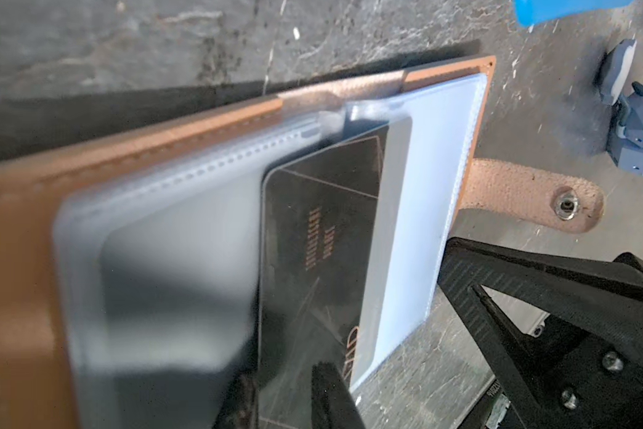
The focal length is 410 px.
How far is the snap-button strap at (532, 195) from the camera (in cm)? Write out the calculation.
Real size ≈ 2.0 cm
Opposite edges: (527, 221), (538, 169)
Apparent size = √((538 - 527)² + (221 - 169)²) = 53 px
Depth = focal length · real size / apparent size = 410 · 2.0 / 53 = 15.5 cm
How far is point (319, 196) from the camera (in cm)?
9.0
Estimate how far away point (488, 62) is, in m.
0.15
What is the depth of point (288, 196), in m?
0.08
